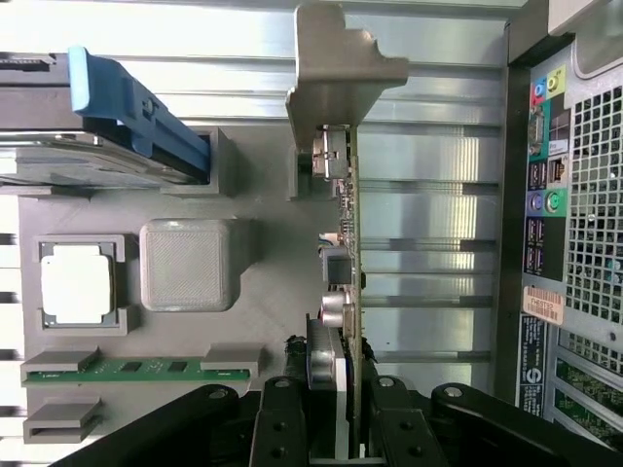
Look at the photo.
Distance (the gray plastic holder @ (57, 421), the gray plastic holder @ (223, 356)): 4.2 inches
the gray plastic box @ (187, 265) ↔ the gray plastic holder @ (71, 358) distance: 7.1 inches
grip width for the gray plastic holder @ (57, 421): 1.1 inches
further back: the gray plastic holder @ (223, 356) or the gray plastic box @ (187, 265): the gray plastic holder
